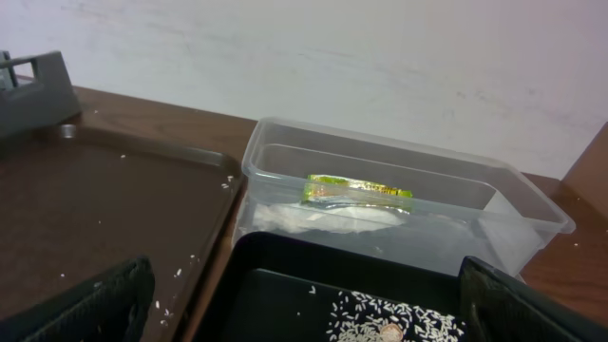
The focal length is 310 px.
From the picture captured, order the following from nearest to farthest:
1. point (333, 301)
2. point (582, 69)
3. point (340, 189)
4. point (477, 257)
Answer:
point (340, 189) → point (333, 301) → point (477, 257) → point (582, 69)

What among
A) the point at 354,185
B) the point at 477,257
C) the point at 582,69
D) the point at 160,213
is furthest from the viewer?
the point at 582,69

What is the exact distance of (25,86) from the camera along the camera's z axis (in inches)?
16.45

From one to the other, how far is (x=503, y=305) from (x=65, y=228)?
0.362 m

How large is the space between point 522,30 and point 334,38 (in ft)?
1.037

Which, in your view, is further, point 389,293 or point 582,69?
point 582,69

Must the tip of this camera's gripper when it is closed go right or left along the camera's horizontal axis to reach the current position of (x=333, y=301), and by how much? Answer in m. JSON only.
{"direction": "right", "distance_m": 0.031}

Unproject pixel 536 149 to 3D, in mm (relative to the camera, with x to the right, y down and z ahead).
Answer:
(476, -40, 619)

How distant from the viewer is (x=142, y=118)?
539 millimetres

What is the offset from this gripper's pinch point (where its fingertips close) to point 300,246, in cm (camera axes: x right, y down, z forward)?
(0.0, 3.7, 19.3)

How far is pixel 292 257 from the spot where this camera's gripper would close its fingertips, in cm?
20.6

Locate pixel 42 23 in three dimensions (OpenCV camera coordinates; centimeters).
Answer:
(-46.8, -26.4, 55.3)

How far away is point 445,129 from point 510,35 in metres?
0.188

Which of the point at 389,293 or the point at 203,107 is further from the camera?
the point at 203,107

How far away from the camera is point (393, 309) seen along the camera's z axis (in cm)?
29.0

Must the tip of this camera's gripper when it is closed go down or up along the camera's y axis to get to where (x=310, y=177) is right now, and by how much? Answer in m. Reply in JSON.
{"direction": "up", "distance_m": 0.025}

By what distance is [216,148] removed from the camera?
19.44 inches

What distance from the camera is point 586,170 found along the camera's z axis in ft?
1.969

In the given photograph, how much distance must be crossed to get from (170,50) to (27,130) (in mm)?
257

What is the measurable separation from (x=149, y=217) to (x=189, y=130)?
0.760ft

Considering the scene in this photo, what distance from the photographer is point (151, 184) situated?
0.382 meters

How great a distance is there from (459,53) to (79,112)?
661 mm

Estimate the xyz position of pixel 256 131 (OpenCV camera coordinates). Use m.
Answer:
(-0.047, -0.041, 0.332)

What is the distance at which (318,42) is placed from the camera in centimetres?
54.2

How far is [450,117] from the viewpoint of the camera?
1.956ft

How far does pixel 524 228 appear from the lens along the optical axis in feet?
0.915

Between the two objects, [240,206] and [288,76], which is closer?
[240,206]
